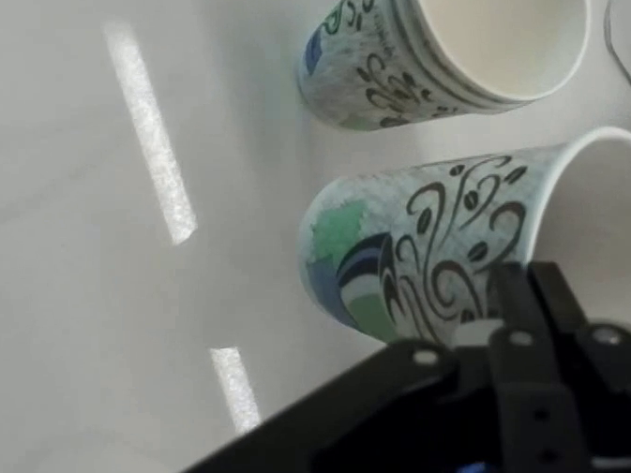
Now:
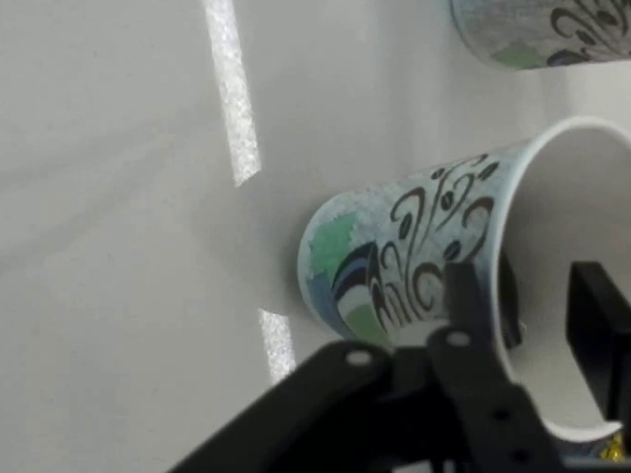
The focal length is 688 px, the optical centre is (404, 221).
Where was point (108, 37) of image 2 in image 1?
out of view
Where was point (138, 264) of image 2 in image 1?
[49, 350]
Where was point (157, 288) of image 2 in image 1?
[69, 368]
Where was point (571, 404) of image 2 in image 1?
hidden
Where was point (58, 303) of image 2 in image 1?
out of view
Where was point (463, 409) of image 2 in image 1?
on the gripper
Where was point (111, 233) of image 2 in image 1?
[22, 328]
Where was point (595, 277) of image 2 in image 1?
on the gripper
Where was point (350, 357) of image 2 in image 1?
on the gripper
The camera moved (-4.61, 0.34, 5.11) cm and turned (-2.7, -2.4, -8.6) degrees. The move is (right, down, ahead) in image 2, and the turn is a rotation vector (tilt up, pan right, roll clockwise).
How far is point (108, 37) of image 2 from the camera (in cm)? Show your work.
Same point in image 1: out of view, so can't triangulate
Estimated depth ≈ 23.1 cm
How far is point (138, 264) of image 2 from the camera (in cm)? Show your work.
Same point in image 1: (49, 350)
Lens distortion: small
Without the rotation = (49, 350) rotated by (2.7, 2.4, 8.6) degrees = (74, 264)
Disparity in x = 74 − 138 = -64 px
Pixels from centre = 74 − 404 = -330 px
Depth = (focal length × move right − pixels from centre × move ahead) ÷ disparity = (688 × (-4.61) − (-330) × 5.11) ÷ (-64) = (-3171.68 − (-1686.3)) ÷ (-64) = -1485.38 ÷ (-64) = 23.2 cm
